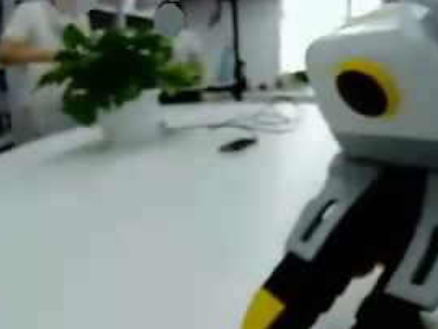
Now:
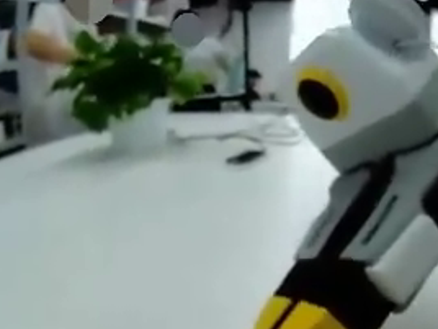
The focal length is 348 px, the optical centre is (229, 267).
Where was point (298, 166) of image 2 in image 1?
[289, 153]
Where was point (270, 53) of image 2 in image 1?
[259, 42]
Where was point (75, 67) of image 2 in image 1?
[63, 62]
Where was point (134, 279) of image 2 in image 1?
[124, 274]
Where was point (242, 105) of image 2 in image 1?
[233, 95]
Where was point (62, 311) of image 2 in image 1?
[50, 311]
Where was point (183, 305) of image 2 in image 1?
[175, 300]
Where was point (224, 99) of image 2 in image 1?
[214, 89]
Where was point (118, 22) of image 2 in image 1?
[105, 16]
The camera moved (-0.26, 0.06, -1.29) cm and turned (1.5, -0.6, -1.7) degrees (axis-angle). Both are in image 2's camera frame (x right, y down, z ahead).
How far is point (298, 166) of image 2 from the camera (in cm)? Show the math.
Same point in image 1: (289, 153)
Lens distortion: too large to triangulate
Depth ≈ 63.0 cm
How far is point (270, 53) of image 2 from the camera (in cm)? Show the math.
Same point in image 1: (259, 42)
Lens distortion: too large to triangulate
Depth ≈ 449.9 cm
